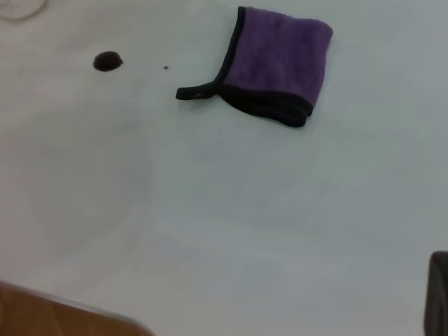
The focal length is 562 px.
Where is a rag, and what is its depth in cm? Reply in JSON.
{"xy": [274, 63], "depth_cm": 57.5}
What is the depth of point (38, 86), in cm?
55.4
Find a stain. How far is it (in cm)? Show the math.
Pixel: (108, 61)
Edges: (94, 61), (122, 61)
Size in pixels = 122 - 94 = 28 px
Physical size ≈ 2.8 cm
Distance from the camera = focal length * physical size / size in pixels = 562 * 2.8 / 28 = 56.2 cm
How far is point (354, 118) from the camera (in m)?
0.56
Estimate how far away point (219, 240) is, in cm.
48.3
